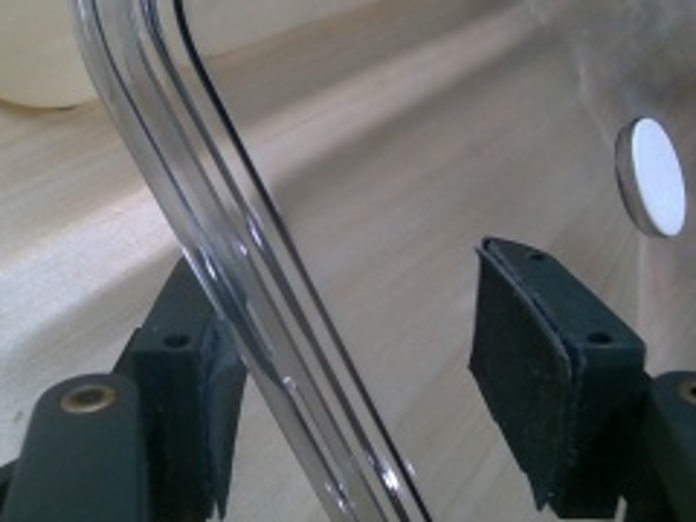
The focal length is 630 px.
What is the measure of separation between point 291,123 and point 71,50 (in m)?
0.075

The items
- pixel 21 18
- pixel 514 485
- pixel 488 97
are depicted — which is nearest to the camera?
pixel 21 18

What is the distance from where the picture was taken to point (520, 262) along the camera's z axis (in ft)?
0.317

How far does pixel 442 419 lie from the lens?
6.59 inches

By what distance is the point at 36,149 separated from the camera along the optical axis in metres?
0.151

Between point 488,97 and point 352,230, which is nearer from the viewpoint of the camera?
point 352,230

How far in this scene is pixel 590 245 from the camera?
241 millimetres

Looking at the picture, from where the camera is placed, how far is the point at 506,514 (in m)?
0.161

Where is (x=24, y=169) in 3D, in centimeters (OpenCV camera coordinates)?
(-7.8, -2.2, 14.6)

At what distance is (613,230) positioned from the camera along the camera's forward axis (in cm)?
25.3

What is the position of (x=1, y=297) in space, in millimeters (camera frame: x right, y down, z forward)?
(-74, 8, 129)

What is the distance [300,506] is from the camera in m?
0.137

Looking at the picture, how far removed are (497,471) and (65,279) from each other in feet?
0.386

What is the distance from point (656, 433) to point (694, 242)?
0.795ft

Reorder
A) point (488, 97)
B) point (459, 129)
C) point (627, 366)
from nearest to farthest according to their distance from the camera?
1. point (627, 366)
2. point (459, 129)
3. point (488, 97)

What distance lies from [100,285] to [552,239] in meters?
0.158

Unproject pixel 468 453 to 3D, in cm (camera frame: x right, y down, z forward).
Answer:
(3.1, 5.0, 16.6)

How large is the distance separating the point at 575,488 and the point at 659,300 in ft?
0.624

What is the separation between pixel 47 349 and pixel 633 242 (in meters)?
0.219

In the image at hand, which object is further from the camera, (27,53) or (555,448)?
(27,53)

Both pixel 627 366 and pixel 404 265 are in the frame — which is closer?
pixel 627 366

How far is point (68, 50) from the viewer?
0.139 metres

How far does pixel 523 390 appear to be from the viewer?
88mm
